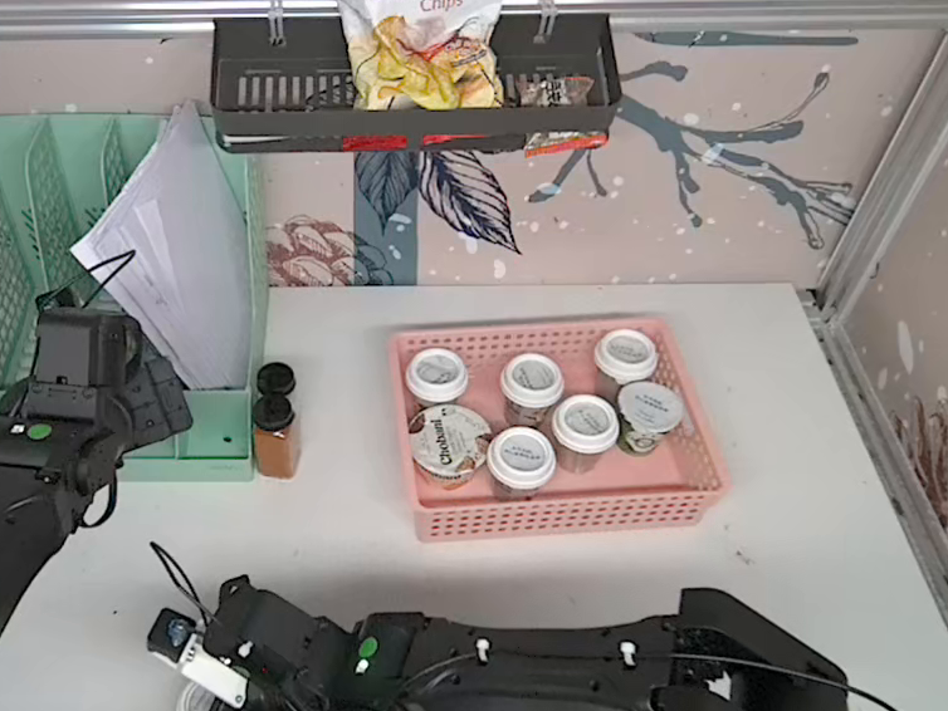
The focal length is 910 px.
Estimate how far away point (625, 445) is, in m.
1.063
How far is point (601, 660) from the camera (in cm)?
52.4
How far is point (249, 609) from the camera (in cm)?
65.0
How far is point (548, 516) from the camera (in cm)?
96.8
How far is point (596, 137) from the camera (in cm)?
90.9
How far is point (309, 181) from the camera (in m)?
1.158
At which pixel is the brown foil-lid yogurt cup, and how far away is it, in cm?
(448, 444), 101.7 cm
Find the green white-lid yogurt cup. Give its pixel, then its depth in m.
(649, 410), 1.034 m
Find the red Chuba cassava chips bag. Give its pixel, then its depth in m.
(419, 40), 0.870 m
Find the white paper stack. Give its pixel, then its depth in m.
(171, 239), 0.972 m
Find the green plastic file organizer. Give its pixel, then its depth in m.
(32, 189), 1.027 m
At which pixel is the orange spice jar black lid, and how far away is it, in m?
(277, 436), 1.000 m
